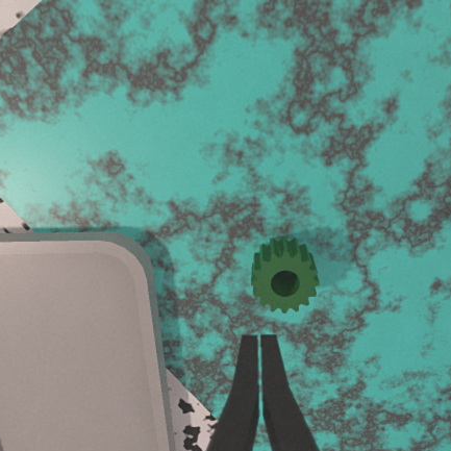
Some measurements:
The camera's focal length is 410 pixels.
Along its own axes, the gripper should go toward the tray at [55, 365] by 11.4 cm left and 6.4 cm down.
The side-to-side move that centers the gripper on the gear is 1.5 cm right.
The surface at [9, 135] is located 15.4 cm from the end effector's fingertips.
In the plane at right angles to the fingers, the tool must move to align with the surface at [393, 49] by 6.0 cm right and 9.7 cm up.
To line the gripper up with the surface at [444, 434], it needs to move 11.7 cm right.
